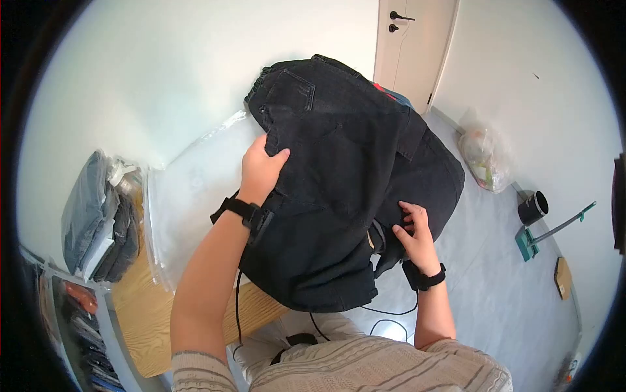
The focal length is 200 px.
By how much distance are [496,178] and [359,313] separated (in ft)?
4.746

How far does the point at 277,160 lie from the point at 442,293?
0.393m

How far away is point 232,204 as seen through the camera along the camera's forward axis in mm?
273

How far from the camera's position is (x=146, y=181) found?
1.508ft

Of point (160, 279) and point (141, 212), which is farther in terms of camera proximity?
point (141, 212)

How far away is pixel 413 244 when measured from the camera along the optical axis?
33.6 cm

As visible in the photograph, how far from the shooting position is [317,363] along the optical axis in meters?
0.228

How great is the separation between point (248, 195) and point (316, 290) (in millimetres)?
204

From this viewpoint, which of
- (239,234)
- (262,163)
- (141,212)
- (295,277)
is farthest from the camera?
(141,212)

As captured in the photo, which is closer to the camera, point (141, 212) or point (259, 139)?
point (259, 139)

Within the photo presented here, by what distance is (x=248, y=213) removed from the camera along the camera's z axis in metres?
0.272

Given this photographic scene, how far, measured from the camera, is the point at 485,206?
1221 mm

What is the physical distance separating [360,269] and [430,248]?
147mm

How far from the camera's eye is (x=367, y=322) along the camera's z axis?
1.009 m

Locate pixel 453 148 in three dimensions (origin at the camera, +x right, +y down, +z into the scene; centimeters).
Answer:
(112.7, -48.1, 142.5)

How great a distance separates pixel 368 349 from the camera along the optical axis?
23.5cm

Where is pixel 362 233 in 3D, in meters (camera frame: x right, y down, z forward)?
(0.073, 0.056, 0.373)

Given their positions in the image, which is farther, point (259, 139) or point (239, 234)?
point (259, 139)

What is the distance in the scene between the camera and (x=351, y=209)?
0.381 meters

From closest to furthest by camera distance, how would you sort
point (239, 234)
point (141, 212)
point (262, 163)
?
1. point (239, 234)
2. point (262, 163)
3. point (141, 212)

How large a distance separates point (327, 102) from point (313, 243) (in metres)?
0.325

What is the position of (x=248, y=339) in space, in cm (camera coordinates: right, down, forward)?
(-24.3, 44.0, 51.0)

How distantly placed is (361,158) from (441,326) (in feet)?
1.277
